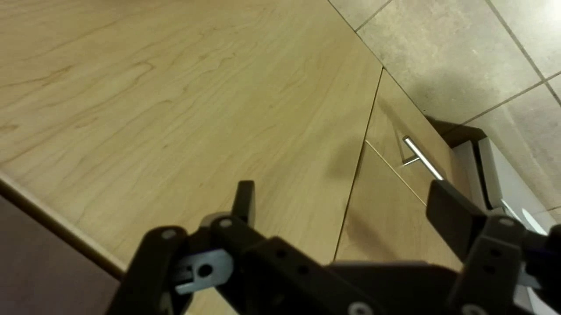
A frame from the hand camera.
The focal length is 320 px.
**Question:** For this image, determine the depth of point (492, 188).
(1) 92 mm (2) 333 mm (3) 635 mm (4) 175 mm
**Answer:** 3

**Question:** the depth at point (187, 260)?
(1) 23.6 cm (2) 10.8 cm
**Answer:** 2

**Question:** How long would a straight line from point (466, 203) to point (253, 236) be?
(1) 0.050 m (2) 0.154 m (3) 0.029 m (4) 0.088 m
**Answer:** 4

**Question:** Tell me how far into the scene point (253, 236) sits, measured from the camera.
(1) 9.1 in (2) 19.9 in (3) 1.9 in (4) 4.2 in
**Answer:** 4

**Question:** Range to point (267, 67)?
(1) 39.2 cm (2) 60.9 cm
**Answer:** 1

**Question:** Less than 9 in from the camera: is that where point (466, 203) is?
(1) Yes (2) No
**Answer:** 1

